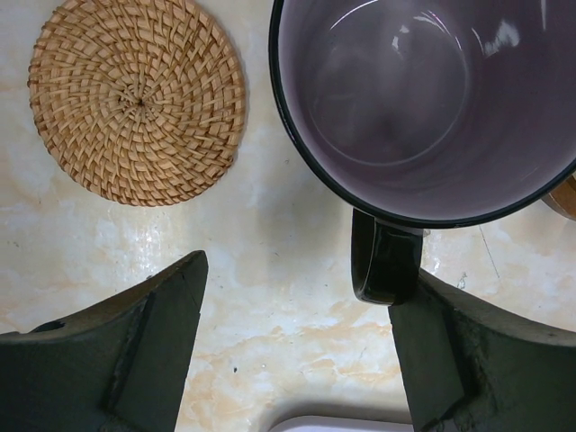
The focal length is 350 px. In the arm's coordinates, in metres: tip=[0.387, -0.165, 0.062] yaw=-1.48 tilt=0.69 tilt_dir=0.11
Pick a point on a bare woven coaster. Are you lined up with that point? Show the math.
Bare woven coaster: at (137, 81)
Spot straight below the gripper: (297, 237)
Offset right in the picture ~ -0.076 m
Offset up in the picture ~ 0.080 m
Picture right, in the arm's axes = (cos(yaw), sin(yaw)) = (cos(-1.48), sin(-1.48)) = (0.091, -0.996)
Picture up, in the arm's axes = (-sin(yaw), cos(yaw)) = (0.996, 0.091)
Move = offset right * picture right + offset up * picture up = -0.076 * (0.091, -0.996) + 0.080 * (0.996, 0.091) = (0.073, 0.083) m
Target = tip + move = (0.387, -0.165) + (0.073, 0.083) = (0.460, -0.082) m
Distance to move = sqrt(0.073**2 + 0.083**2) = 0.111 m
Lined up (within 0.02 m)? 0.111 >= 0.02, so no
